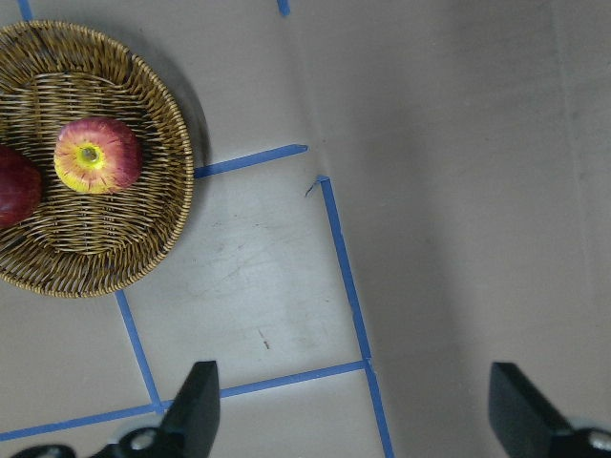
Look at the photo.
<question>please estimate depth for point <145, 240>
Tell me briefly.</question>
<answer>The range from the camera to point <145, 240> is 432 millimetres.</answer>
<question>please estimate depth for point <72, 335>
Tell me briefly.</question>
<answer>The range from the camera to point <72, 335> is 472 millimetres.</answer>
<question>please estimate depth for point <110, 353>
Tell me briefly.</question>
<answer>The range from the camera to point <110, 353> is 476 millimetres.</answer>
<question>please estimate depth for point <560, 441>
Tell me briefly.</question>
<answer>The range from the camera to point <560, 441> is 100 millimetres.</answer>
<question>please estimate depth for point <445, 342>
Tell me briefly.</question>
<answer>The range from the camera to point <445, 342> is 464 millimetres.</answer>
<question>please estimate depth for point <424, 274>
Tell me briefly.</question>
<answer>The range from the camera to point <424, 274> is 449 millimetres.</answer>
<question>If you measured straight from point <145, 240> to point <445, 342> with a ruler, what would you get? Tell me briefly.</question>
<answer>From point <145, 240> to point <445, 342> it is 320 millimetres.</answer>
